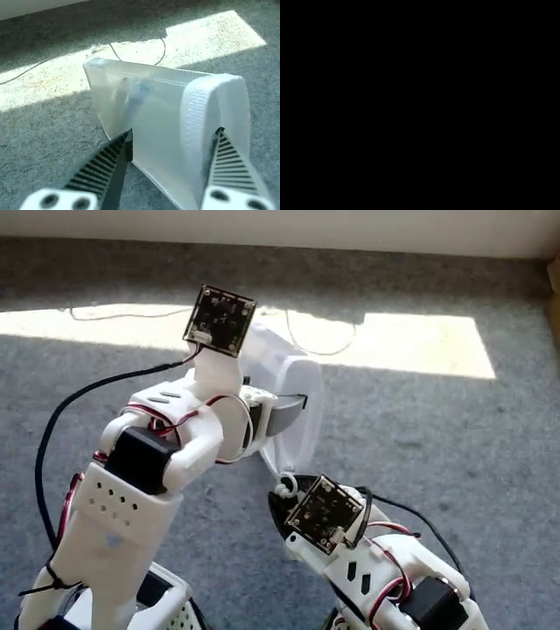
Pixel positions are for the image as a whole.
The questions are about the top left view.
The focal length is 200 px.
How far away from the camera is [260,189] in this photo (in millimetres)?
72

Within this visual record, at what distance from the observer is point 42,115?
12.31 inches

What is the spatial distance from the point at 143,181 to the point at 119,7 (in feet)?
1.111

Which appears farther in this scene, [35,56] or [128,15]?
[128,15]

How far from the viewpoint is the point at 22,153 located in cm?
28.9

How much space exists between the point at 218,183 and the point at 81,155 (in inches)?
9.69

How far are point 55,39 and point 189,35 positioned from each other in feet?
0.839

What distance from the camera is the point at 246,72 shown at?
0.356 metres

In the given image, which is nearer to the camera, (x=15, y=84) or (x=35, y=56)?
(x=15, y=84)

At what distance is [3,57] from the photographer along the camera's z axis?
13.88 inches

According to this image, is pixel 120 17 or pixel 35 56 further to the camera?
pixel 120 17

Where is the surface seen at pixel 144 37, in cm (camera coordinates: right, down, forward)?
(0.9, -12.9, 38.1)

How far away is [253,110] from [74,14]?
0.376 metres

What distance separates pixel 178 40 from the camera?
380mm

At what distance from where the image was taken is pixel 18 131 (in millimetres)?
302

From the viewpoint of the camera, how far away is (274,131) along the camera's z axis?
314mm

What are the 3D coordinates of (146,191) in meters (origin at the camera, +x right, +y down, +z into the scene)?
(0.009, 0.119, 0.274)
